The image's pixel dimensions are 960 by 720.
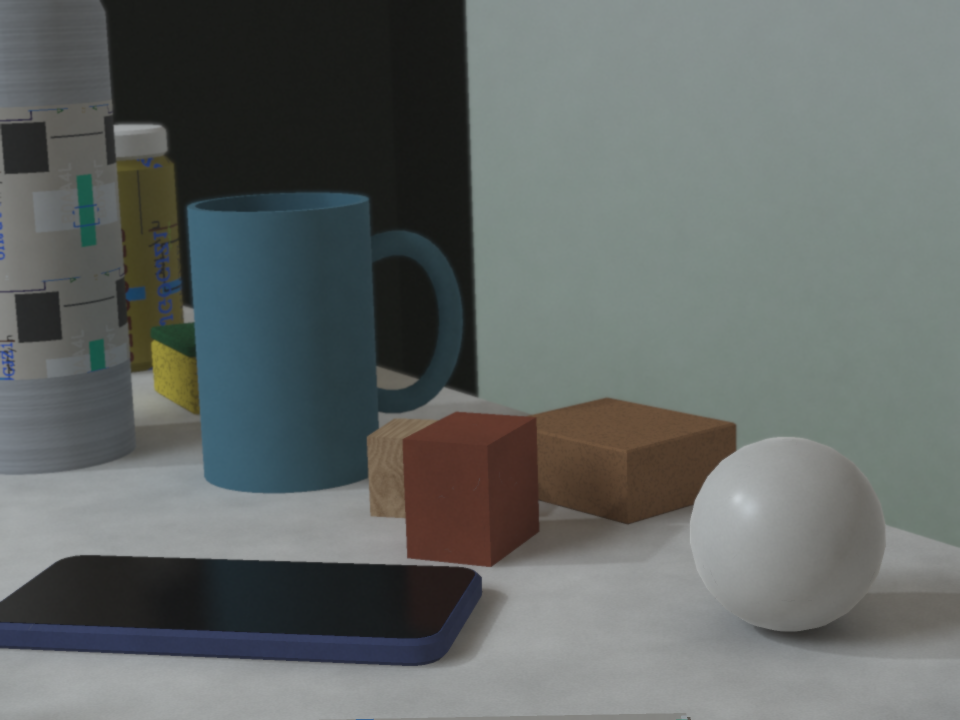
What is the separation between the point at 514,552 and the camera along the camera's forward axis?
609mm

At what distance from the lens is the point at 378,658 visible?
0.506m

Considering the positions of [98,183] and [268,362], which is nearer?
[268,362]

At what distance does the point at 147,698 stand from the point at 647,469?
0.721 ft

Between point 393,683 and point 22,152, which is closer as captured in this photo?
point 393,683

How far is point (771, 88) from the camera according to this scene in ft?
3.635

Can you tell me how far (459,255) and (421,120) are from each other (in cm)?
28.9

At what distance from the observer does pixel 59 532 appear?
65.0 cm

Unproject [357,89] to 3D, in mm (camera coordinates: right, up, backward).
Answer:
(-220, 486, -3198)

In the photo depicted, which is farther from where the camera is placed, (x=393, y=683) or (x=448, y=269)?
(x=448, y=269)

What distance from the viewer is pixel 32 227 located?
0.716m

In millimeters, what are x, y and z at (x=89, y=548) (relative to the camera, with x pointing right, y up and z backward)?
(-138, -67, -629)

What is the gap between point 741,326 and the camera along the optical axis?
1.162 metres

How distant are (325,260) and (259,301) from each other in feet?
0.097

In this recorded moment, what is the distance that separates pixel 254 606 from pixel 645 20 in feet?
2.485

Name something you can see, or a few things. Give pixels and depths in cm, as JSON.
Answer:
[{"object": "block", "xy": [471, 488], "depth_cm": 59.1}, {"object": "phone", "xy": [242, 609], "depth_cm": 53.4}]

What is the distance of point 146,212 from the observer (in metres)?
0.924

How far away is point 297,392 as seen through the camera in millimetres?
686
